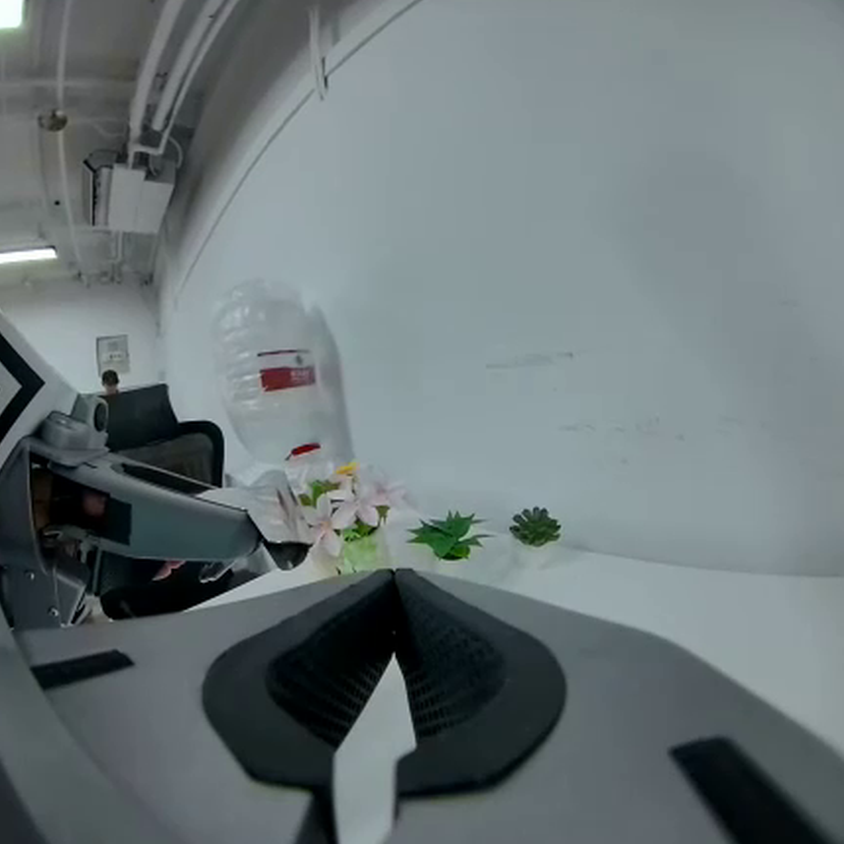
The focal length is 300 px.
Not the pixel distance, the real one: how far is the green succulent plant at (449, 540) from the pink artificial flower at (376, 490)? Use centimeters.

About 12.1 cm.

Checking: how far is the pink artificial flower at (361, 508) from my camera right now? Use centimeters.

About 34.9 cm from the camera.

